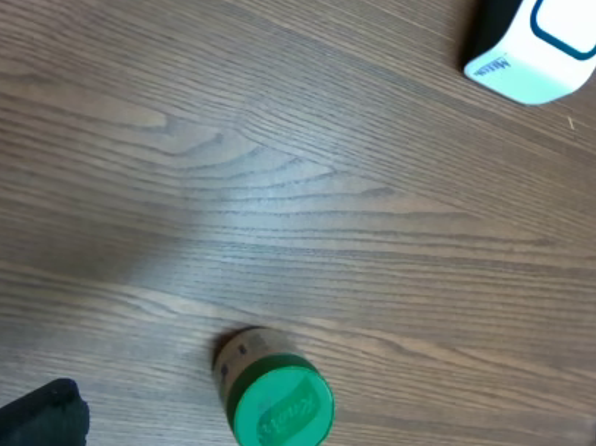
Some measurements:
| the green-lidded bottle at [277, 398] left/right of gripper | left |
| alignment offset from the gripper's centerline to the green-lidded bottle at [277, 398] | left by 2 cm; down by 14 cm |
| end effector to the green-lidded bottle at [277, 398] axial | 15 cm |
